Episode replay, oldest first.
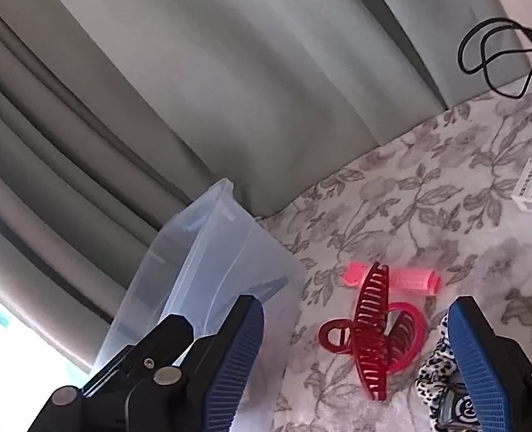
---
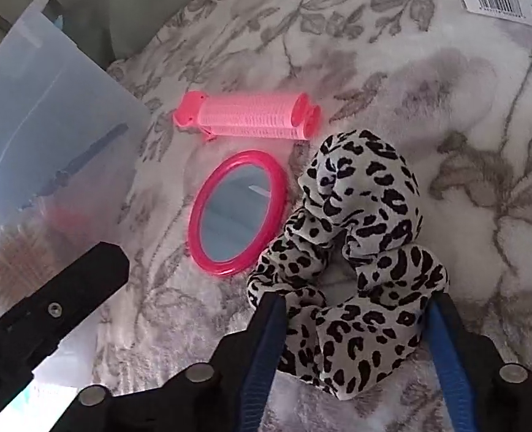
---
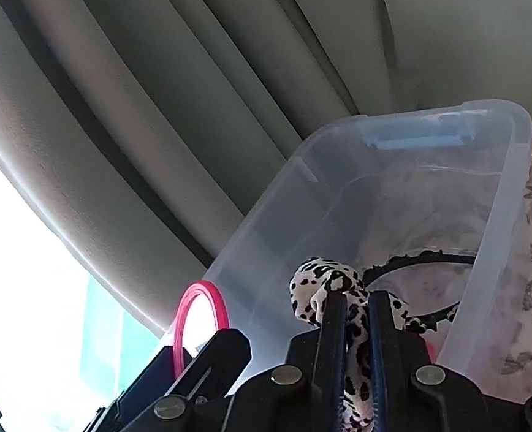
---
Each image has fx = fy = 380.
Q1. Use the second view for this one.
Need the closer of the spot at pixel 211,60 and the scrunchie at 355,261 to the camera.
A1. Of the two, the spot at pixel 211,60 and the scrunchie at 355,261, the one nearest the camera is the scrunchie at 355,261.

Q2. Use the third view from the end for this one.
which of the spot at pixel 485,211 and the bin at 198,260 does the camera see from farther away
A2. Comparing the bin at 198,260 and the spot at pixel 485,211, the more distant object is the bin at 198,260.

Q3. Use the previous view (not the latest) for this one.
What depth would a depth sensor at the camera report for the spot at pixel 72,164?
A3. As far as I can tell, the spot at pixel 72,164 is 27.7 centimeters from the camera.

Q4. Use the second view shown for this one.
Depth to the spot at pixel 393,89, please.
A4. Measured from the camera, the spot at pixel 393,89 is 16.9 centimeters away.

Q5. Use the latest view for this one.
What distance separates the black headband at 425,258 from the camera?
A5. The distance between the camera and the black headband at 425,258 comes out to 35.4 centimeters.

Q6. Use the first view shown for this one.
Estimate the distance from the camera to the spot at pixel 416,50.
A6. The distance from the camera to the spot at pixel 416,50 is 40.0 centimeters.

